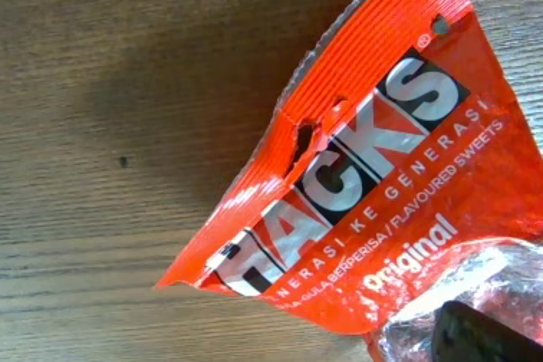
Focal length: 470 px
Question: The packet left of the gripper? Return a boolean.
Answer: False

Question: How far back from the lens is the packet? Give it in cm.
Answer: 13.1

